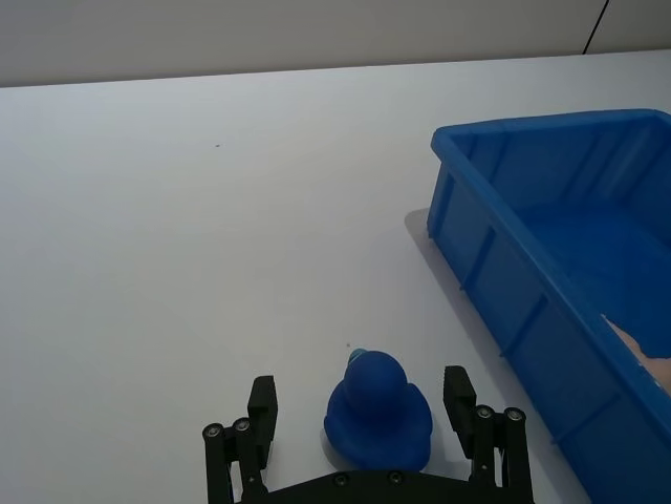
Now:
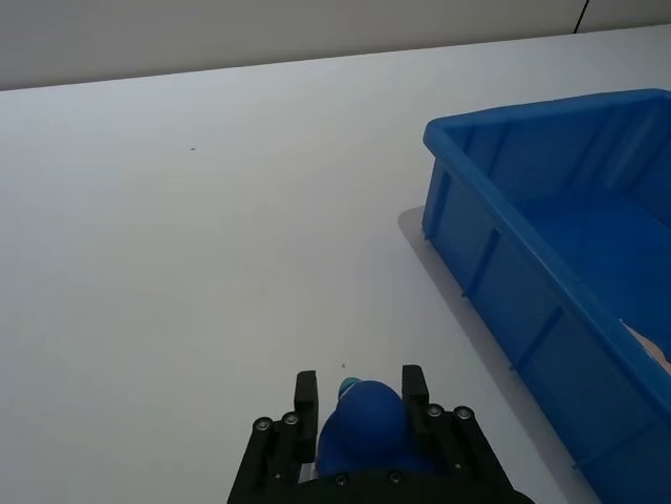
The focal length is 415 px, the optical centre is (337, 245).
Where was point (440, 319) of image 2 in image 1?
[439, 310]
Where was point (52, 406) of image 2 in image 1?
[90, 366]
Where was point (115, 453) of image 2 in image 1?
[145, 408]
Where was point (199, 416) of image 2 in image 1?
[219, 381]
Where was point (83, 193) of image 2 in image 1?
[116, 181]
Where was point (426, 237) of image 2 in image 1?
[429, 236]
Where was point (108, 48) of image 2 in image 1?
[140, 49]
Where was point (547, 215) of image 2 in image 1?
[543, 222]
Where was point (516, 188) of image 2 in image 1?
[515, 195]
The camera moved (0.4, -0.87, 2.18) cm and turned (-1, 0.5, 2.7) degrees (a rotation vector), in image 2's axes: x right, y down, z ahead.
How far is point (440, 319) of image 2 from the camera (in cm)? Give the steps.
Same point in image 1: (439, 310)
Lens distortion: small
Without the rotation = (439, 310) rotated by (1, -0.5, -2.7) degrees = (438, 298)
Shift in y = 298 - 319 = -21 px
Pixels from centre = 298 - 245 = 53 px
Depth = (focal length × move down - pixels from centre × move ahead) / shift = (415 × (-0.87) - 53 × 2.18) / (-21) = (-361.05 - 115.54) / (-21) = -476.59 / (-21) = 22.7 cm
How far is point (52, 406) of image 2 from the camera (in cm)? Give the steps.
Same point in image 1: (90, 366)
Lens distortion: small
Without the rotation = (90, 366) rotated by (1, -0.5, -2.7) degrees = (92, 370)
Shift in x = 92 - 52 = 40 px
Pixels from centre = 92 - 337 = -245 px
Depth = (focal length × move right - pixels from centre × move ahead) / shift = (415 × 0.4 - (-245) × 2.18) / 40 = (166 - (-534.1)) / 40 = 700.1 / 40 = 17.5 cm
